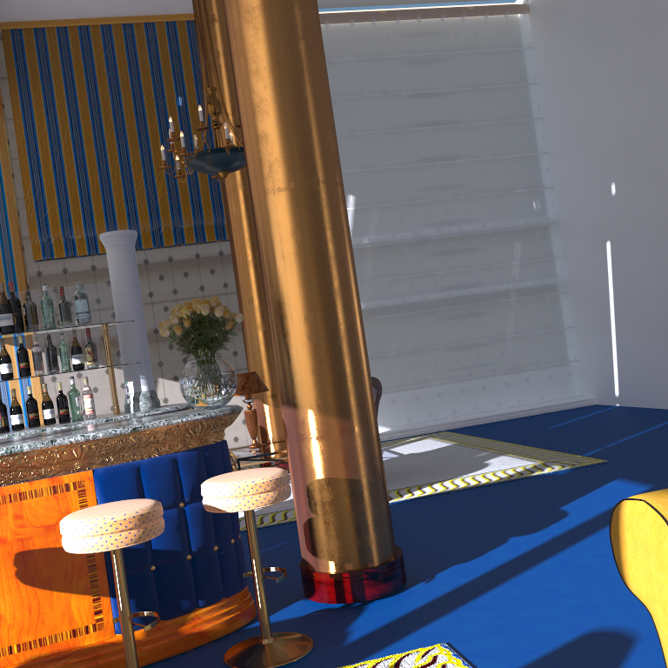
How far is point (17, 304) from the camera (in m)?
4.447
